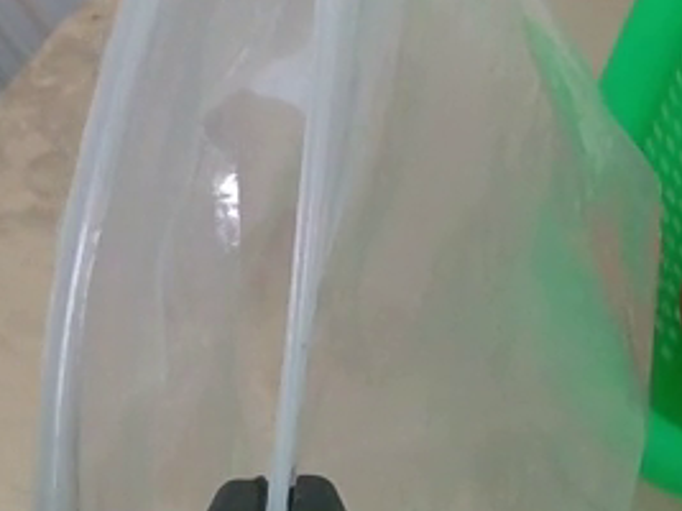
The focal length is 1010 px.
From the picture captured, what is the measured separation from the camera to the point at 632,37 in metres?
0.33

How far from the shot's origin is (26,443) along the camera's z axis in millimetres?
437

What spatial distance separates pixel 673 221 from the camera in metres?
0.34

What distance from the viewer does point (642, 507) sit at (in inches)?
13.62

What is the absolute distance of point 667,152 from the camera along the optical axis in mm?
332

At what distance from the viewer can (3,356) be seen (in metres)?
0.47

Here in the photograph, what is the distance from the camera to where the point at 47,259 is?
1.612 feet

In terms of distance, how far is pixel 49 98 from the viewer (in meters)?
0.56

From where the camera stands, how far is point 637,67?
32.1cm
